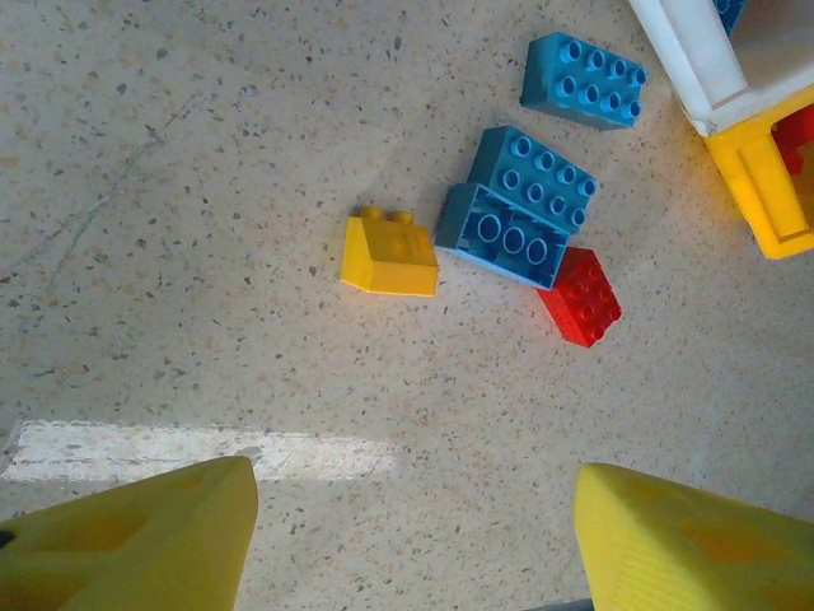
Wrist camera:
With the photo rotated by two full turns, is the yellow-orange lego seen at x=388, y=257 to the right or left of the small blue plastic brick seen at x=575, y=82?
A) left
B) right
A) left
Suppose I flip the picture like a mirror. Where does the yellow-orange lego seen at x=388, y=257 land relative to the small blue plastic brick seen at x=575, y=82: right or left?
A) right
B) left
A) right
